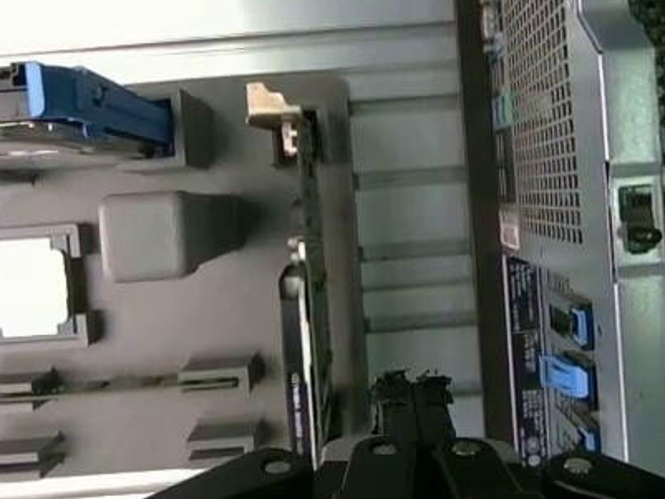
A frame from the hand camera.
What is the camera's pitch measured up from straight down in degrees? 6 deg
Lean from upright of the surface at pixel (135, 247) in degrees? 89 deg
